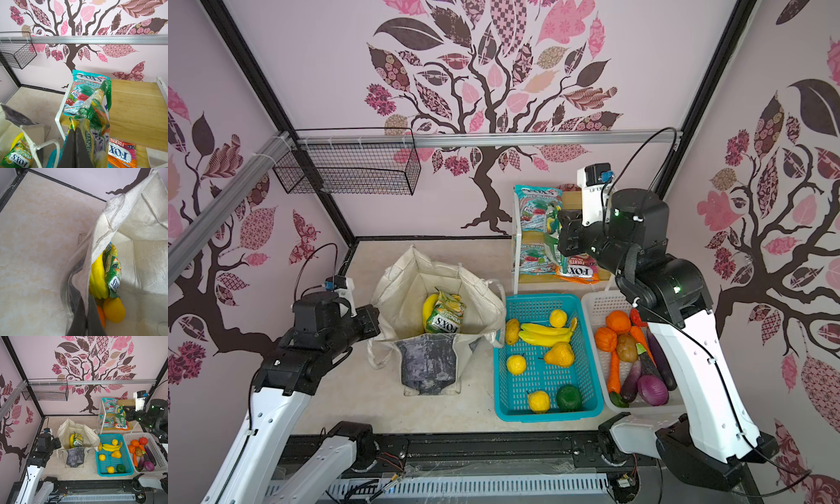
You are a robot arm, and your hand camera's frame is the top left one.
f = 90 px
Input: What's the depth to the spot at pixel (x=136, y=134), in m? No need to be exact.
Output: Its depth is about 0.24 m.
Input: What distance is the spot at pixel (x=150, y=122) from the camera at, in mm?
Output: Approximately 257 mm.
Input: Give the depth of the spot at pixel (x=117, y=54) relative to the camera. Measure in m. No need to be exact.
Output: That's 0.52 m.
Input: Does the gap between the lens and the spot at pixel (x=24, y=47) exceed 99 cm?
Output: no
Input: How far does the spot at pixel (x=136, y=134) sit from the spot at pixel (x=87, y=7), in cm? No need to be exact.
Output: Roughly 46 cm in a straight line.
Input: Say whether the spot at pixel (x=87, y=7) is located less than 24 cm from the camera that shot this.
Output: no
